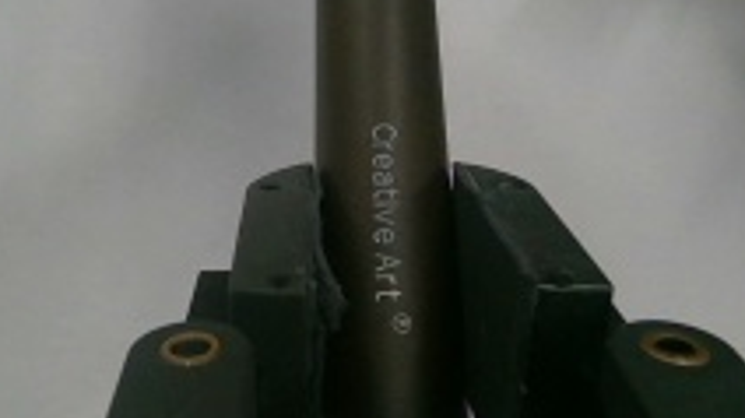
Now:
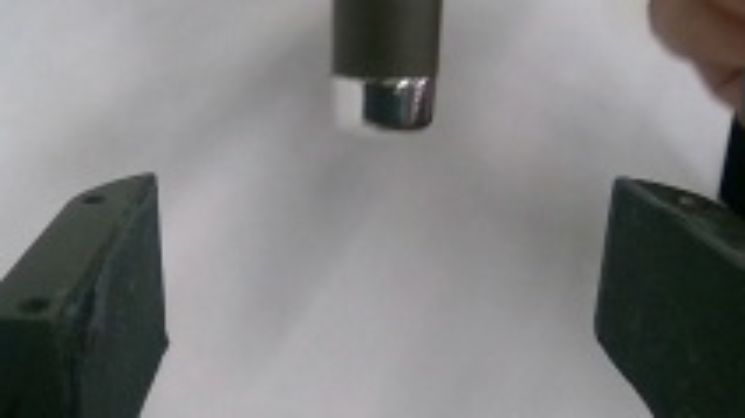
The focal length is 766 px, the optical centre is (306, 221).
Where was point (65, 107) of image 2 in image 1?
hidden
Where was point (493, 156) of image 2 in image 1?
[689, 41]
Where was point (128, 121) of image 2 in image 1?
hidden
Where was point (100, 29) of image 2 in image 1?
out of view
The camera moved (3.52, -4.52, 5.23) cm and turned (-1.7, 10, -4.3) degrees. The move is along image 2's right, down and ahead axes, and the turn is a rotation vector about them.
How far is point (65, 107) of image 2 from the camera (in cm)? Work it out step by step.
Same point in image 1: hidden, so can't triangulate
Depth by eye ≈ 17.3 cm
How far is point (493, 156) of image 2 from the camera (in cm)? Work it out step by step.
Same point in image 1: (689, 41)
Lens distortion: small
Corrected for the turn = (689, 41) rotated by (1.7, -10, 4.3) degrees = (548, 53)
Shift in y = 53 − 156 = -103 px
Pixels from centre = 53 − 221 = -168 px
Depth = (focal length × move down − pixels from centre × move ahead) / shift = (766 × (-4.52) − (-168) × 5.23) / (-103) = (-3462.32 − (-878.64)) / (-103) = -2583.68 / (-103) = 25.1 cm
